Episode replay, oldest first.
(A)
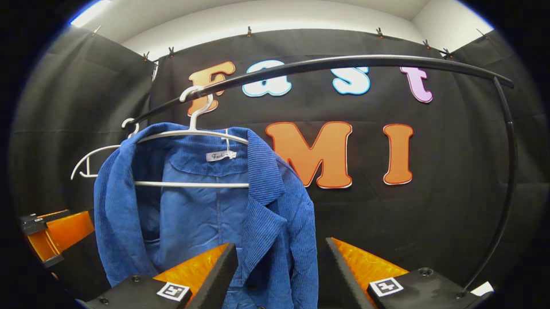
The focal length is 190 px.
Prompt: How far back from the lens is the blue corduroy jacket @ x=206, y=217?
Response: 12.1 in

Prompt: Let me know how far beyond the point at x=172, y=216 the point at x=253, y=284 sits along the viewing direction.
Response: 2.1 in

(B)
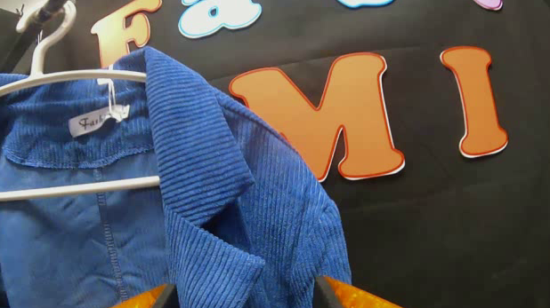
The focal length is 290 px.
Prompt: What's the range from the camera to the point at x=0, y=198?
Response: 5.7 in

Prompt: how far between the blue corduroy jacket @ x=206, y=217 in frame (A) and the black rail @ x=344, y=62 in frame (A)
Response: 14.0 in

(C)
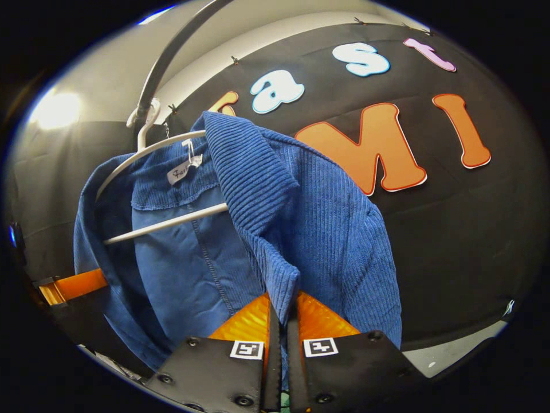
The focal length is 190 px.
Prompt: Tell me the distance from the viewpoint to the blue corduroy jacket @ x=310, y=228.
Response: 5.6 in

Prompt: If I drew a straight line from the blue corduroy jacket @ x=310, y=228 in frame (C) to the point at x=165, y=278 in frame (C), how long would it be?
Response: 7.2 in

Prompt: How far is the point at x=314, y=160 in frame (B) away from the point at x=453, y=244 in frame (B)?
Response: 17.4 in

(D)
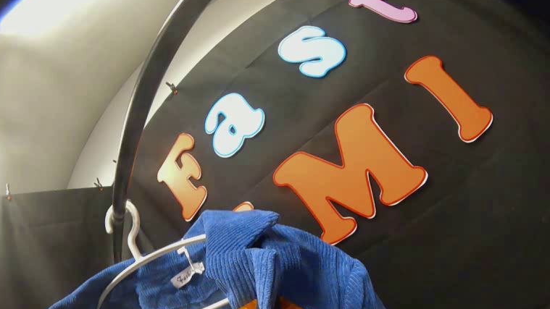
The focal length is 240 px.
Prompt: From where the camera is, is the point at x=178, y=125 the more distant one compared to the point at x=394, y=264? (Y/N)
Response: Y

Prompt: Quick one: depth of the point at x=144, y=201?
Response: 37.3 in

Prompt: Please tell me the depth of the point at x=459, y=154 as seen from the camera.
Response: 19.9 in

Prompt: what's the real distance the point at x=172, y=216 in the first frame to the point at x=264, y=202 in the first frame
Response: 6.7 in

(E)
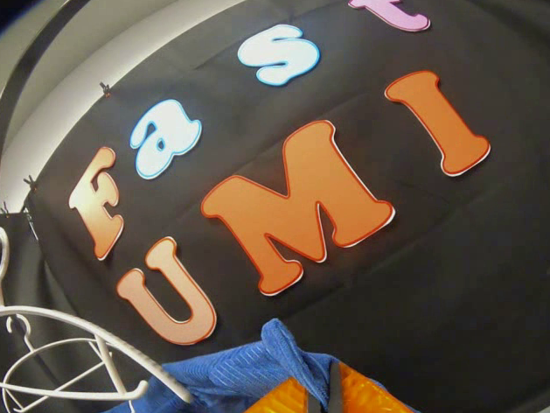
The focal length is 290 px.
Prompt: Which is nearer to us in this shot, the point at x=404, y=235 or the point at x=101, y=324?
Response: the point at x=404, y=235

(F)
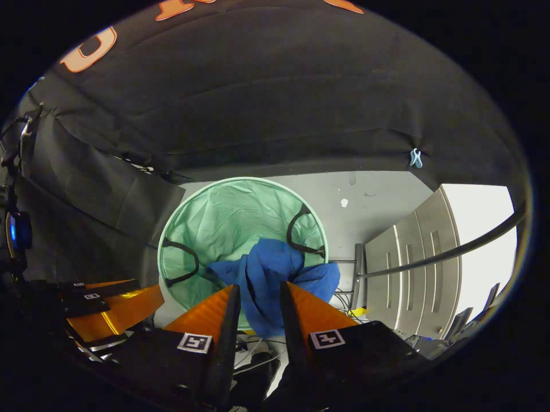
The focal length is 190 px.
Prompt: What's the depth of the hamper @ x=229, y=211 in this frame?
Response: 23.0 in

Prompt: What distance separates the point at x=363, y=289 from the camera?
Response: 27.1 in

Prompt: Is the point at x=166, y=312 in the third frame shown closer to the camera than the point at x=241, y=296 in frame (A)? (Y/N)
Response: Y

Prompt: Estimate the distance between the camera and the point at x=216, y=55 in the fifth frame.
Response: 30.9 in

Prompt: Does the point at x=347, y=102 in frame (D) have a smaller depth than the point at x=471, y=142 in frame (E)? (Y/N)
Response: N

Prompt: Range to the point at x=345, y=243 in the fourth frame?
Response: 23.8 in

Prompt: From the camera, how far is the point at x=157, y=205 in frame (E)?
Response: 29.6 in

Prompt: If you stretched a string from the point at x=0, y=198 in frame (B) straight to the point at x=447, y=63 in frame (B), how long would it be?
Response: 34.6 in

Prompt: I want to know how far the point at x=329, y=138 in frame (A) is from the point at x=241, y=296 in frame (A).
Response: 29.3 in

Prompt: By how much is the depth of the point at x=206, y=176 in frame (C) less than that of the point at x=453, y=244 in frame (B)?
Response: 16.3 in

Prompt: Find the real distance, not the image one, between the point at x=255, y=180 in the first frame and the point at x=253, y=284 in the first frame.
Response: 11.6 in

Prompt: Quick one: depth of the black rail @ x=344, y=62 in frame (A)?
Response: 7.4 in

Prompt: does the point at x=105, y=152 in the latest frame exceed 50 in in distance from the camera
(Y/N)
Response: N

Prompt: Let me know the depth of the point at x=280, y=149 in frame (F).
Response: 32.6 in

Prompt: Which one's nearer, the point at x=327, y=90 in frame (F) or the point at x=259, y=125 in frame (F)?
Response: the point at x=327, y=90 in frame (F)

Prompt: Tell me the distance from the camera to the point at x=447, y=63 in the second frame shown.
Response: 24.2 in

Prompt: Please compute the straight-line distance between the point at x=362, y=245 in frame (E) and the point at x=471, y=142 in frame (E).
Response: 15.6 in

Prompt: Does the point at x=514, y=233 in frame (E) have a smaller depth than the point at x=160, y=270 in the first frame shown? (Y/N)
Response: N

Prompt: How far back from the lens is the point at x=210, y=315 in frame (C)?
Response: 7.3 in

